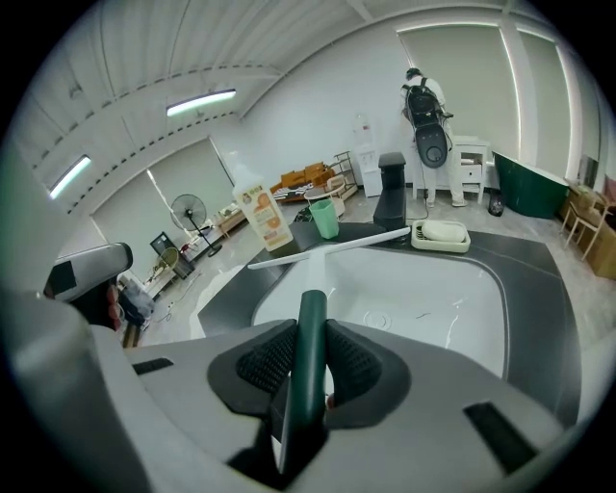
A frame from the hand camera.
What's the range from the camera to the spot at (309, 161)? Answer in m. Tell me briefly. I'd estimate 3.08m.
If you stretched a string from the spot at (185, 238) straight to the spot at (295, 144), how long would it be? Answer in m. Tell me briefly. That's roughly 3.60m.
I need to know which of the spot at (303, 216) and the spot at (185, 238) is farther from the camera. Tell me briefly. It would be the spot at (185, 238).
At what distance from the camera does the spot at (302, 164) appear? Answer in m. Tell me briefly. Somewhere near 3.22m.
